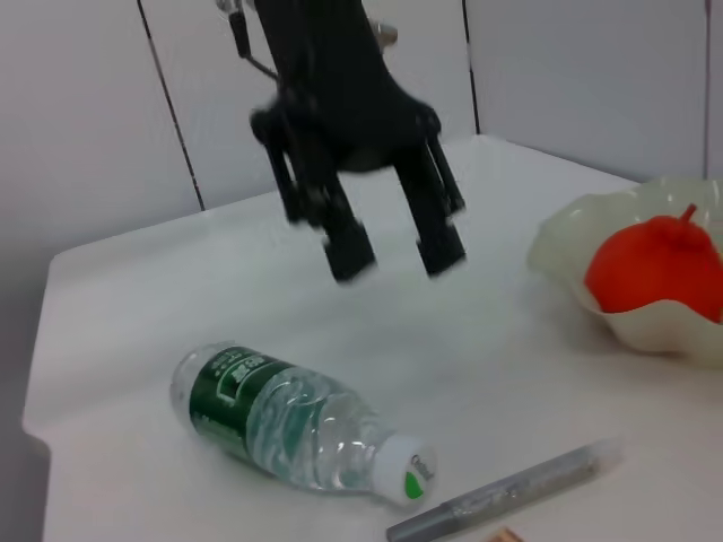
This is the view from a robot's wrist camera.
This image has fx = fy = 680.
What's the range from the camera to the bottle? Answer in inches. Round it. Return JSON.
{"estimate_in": 14}
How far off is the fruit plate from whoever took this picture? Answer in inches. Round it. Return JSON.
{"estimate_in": 15}
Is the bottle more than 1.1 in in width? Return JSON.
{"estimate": true}
